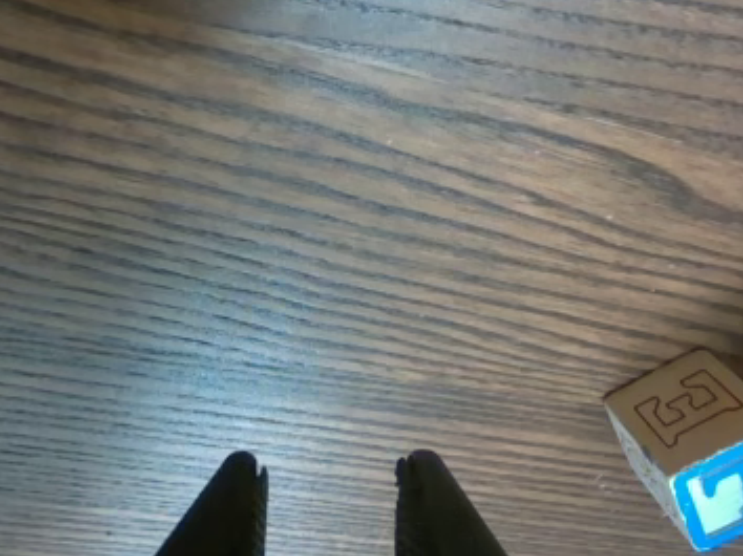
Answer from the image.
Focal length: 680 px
Compared with the jaws, is the block at <704, 435> on the left or the right?
right
How far forward of the tool tip is the block at <704, 435>, along the tool axis? In inches, please. Leave out the unit.
2
